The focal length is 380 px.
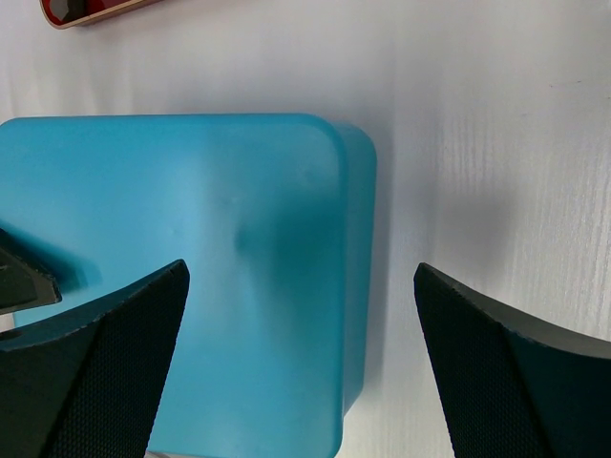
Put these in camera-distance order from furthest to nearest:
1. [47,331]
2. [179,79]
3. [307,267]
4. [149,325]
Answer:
1. [179,79]
2. [307,267]
3. [149,325]
4. [47,331]

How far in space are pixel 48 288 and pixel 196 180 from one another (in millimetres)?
96

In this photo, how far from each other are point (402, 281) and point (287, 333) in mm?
77

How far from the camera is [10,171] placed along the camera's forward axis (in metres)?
0.185

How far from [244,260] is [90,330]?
0.091 m

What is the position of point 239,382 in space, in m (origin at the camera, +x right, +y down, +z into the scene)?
(-0.034, 0.077, 0.186)

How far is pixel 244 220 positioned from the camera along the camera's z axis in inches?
6.64

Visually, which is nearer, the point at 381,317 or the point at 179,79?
the point at 381,317

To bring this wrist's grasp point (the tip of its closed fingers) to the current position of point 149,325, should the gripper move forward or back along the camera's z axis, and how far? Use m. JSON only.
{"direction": "back", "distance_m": 0.035}

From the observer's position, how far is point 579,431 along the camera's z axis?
64 millimetres

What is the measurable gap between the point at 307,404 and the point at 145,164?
138mm

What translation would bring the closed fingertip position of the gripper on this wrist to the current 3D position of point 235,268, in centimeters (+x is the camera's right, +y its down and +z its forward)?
(-3.0, 0.1, 2.4)

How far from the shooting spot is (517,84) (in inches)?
6.77

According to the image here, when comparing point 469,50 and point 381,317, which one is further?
point 381,317

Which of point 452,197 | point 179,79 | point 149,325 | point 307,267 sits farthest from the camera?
point 179,79

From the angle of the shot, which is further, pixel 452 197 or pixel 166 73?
pixel 166 73

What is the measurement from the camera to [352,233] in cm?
17.5

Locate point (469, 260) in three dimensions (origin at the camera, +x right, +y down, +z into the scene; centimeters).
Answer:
(8.4, 1.6, 19.4)

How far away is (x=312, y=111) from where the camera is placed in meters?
0.226

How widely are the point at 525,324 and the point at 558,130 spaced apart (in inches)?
4.75

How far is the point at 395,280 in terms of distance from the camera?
215 millimetres

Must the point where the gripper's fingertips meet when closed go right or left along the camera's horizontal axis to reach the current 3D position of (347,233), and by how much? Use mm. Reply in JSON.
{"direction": "right", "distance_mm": 21}

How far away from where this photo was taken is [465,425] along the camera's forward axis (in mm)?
104

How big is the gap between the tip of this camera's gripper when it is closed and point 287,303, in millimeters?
28

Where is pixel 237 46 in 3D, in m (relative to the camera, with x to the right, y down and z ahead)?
(-0.046, -0.121, 0.247)

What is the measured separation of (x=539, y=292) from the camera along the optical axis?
180 mm

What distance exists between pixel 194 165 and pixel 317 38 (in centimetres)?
11.2
